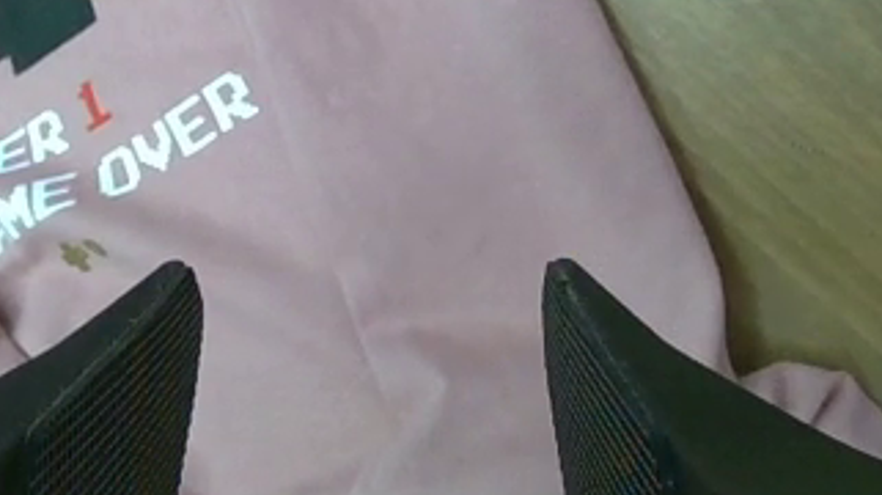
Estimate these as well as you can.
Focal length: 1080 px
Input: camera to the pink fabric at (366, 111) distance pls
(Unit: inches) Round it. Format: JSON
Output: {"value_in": 10}
